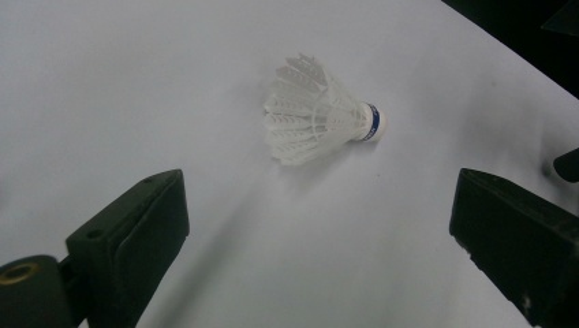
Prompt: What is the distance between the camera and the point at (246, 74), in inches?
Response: The point at (246, 74) sits about 8 inches away.

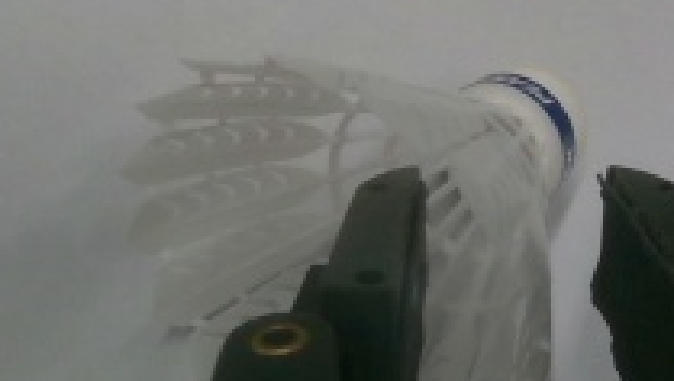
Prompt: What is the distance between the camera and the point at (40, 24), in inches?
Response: The point at (40, 24) sits about 6 inches away.

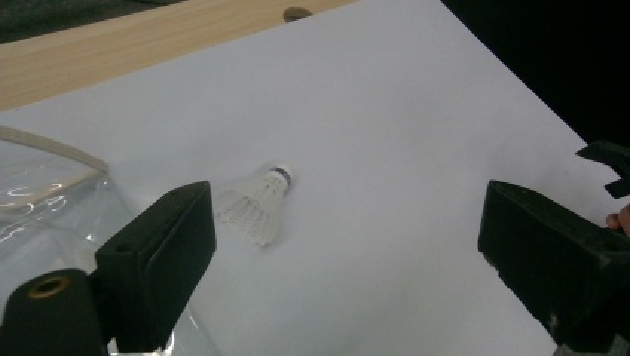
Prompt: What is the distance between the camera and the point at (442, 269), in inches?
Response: The point at (442, 269) sits about 13 inches away.

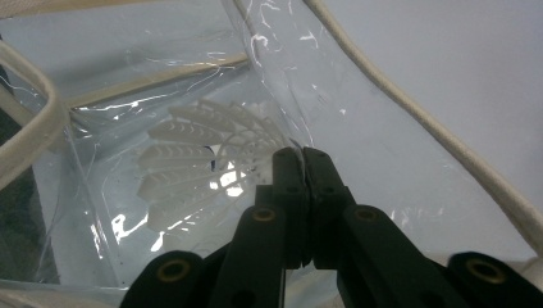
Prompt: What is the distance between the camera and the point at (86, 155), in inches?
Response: The point at (86, 155) sits about 10 inches away.

